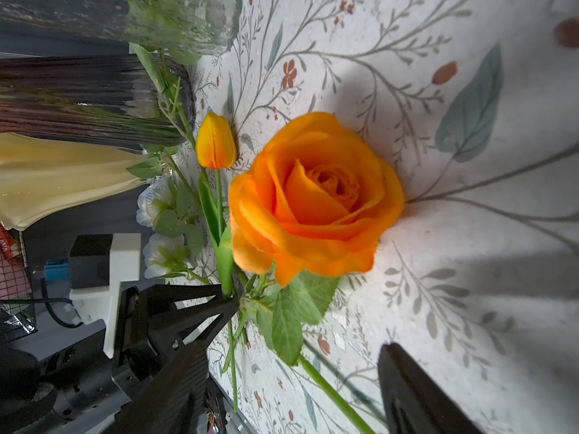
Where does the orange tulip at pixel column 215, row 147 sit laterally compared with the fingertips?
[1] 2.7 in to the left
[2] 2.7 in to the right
1
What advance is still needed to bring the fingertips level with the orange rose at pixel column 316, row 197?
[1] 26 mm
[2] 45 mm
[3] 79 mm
1
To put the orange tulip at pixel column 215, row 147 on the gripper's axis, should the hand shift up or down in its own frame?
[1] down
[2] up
2
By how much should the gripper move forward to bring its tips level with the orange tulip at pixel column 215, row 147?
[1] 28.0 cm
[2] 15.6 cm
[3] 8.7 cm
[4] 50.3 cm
2
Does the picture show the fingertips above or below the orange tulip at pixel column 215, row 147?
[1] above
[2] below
2
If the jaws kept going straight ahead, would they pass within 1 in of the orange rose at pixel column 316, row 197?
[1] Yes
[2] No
2
